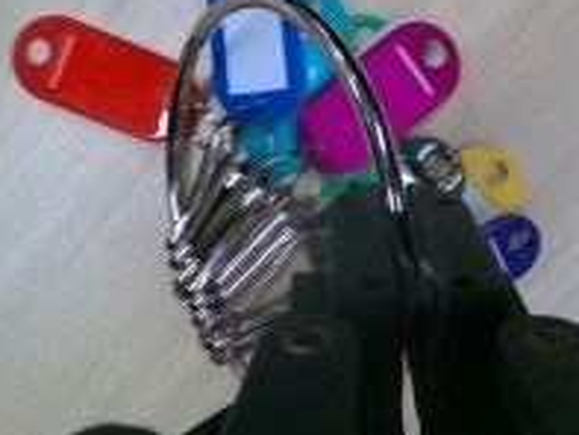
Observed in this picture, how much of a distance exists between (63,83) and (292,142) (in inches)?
2.33

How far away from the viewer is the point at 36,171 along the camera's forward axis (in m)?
0.168

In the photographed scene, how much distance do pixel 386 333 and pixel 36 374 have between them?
0.421ft

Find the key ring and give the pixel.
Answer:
(274, 66)

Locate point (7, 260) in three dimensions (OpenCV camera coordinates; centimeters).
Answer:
(-7.3, 1.1, 17.2)

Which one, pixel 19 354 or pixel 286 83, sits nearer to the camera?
pixel 286 83

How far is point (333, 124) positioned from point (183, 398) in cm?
8.5

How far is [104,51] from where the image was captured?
16.1 centimetres

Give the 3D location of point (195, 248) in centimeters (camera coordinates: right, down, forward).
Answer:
(-2.4, 0.8, 16.5)

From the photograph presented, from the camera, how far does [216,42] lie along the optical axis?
15.5 cm

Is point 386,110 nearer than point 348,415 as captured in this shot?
No

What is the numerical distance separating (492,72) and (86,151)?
0.354ft

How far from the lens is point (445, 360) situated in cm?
8.0

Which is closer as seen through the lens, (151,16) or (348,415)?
(348,415)

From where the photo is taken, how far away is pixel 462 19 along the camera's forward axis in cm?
16.3

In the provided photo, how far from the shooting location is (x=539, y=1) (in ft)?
0.532

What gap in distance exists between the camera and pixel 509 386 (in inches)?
2.67

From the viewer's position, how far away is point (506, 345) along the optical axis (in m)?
0.071
